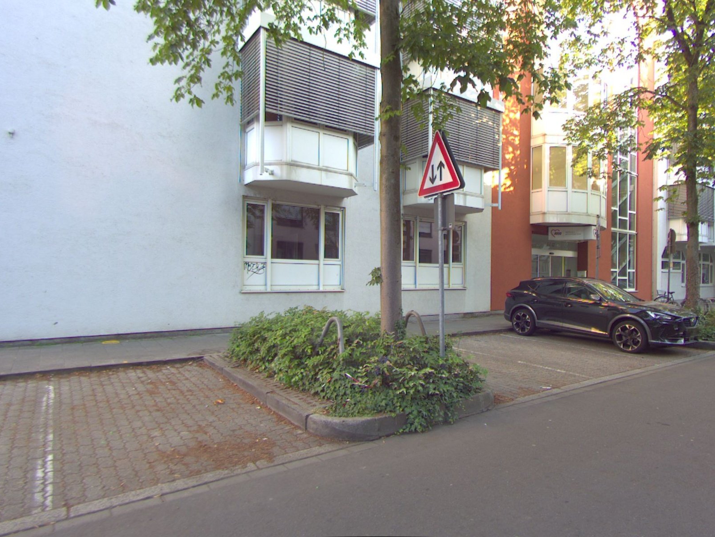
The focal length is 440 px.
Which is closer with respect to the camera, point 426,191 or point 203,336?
point 426,191

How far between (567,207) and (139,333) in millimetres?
14624

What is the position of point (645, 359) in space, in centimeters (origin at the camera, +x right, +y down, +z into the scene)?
(544, 164, 804)

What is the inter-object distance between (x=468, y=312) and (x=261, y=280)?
7.22 m

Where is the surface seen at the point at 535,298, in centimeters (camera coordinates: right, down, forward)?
(456, 73, 1104)

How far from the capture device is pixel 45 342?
8.13 m

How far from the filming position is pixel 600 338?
1052 cm

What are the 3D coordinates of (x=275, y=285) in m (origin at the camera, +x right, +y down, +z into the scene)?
(-1.98, 0.39, 10.81)

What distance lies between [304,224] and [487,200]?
584 centimetres

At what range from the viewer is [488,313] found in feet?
47.9

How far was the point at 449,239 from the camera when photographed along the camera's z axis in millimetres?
14063

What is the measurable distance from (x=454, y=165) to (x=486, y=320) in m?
8.74

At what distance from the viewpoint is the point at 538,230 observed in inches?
698

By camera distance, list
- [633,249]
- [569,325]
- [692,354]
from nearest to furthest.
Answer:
[692,354], [569,325], [633,249]

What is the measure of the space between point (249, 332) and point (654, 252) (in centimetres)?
2355

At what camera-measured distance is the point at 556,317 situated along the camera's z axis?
34.6 feet

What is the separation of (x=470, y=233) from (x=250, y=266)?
7569mm

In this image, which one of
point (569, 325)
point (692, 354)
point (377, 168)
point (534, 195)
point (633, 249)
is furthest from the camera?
point (633, 249)

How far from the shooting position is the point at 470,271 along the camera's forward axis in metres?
14.5

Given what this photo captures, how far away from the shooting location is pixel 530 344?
9442 millimetres

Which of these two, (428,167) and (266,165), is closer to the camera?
(428,167)

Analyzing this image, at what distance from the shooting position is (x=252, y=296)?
1039cm

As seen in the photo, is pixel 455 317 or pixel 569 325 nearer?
pixel 569 325
